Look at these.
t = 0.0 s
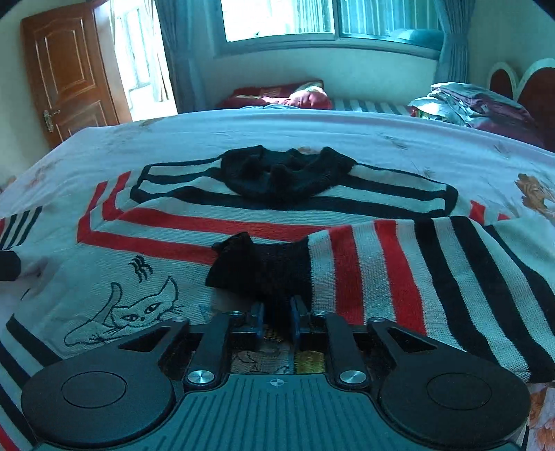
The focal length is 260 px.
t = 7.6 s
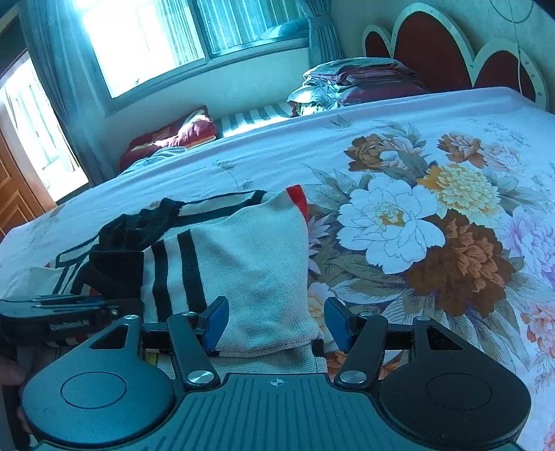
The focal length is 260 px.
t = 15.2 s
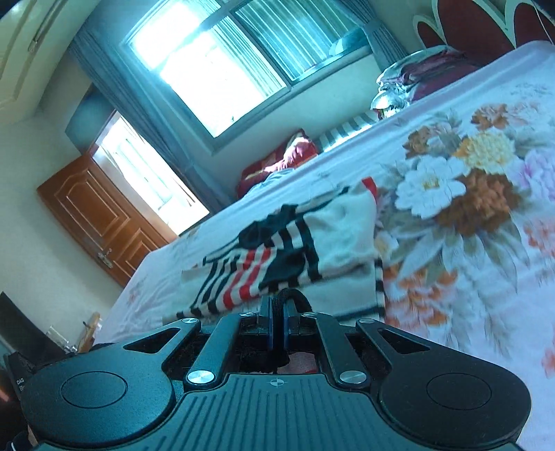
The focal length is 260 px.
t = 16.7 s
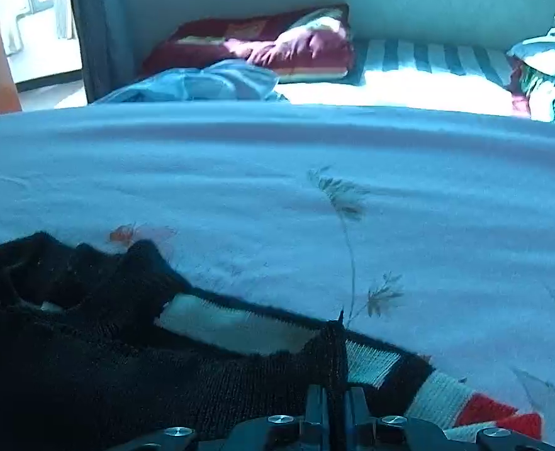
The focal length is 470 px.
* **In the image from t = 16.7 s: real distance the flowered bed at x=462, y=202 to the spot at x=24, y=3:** 436.1 cm.
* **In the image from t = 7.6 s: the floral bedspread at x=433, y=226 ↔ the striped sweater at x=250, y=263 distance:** 19.6 cm.
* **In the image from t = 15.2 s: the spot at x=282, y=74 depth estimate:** 177.0 cm.
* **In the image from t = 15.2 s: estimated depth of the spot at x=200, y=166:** 216.7 cm.
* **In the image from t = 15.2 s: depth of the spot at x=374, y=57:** 153.9 cm.
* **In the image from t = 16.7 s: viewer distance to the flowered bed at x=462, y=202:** 27.0 cm.
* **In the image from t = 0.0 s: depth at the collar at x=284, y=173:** 26.6 cm.
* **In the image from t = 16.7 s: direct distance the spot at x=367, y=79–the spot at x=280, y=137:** 100.3 cm.
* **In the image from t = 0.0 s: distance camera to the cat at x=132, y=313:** 16.8 cm.
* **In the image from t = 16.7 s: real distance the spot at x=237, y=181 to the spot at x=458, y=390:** 20.1 cm.
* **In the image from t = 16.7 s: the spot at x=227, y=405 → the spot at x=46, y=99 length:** 321.1 cm.
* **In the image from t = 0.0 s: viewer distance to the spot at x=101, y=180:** 33.7 cm.
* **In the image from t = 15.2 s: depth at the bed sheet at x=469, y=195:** 27.4 cm.
